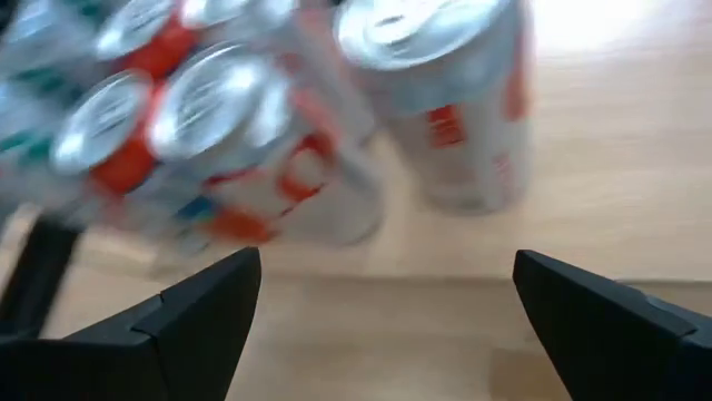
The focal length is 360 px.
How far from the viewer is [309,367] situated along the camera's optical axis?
263 millimetres

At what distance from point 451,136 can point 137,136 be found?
13.6cm

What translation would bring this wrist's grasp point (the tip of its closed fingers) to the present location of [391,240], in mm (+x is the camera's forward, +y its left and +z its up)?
(115, -7, -6)

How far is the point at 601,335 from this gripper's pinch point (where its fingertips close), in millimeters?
53

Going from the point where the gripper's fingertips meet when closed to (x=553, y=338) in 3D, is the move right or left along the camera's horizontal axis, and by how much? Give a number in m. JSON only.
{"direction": "right", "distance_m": 0.037}

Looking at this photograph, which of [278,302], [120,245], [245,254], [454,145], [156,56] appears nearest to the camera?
[245,254]

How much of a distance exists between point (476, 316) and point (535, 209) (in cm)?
8.0

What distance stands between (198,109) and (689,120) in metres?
0.23

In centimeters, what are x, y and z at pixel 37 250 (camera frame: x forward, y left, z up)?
(44.4, 40.5, -6.1)

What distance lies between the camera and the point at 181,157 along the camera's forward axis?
138 millimetres

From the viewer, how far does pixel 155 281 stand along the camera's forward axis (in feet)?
1.18

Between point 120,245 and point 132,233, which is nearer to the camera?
point 132,233

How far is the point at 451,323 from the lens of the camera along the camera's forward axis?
23.6 centimetres

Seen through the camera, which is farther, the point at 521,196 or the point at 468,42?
the point at 521,196

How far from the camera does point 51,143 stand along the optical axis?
0.18 meters

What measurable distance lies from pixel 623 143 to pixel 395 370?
0.19m

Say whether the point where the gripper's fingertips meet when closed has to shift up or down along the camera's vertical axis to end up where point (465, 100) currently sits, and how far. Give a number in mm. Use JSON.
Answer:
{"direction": "up", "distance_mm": 51}

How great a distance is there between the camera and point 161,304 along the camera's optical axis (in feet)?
0.23

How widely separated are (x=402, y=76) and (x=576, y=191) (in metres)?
0.13

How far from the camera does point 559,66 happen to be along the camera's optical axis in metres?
0.22

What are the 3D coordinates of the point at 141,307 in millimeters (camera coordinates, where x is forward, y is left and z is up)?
(67, 41, -20)

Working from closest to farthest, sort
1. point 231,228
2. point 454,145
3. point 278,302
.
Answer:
point 454,145 < point 231,228 < point 278,302

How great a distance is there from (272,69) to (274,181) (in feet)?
0.14

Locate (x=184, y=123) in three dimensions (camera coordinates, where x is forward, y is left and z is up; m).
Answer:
(0.144, 0.072, 0.031)

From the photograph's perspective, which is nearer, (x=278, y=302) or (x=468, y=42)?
(x=468, y=42)

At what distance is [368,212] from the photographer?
0.21 m

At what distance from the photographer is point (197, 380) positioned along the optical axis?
0.07 metres
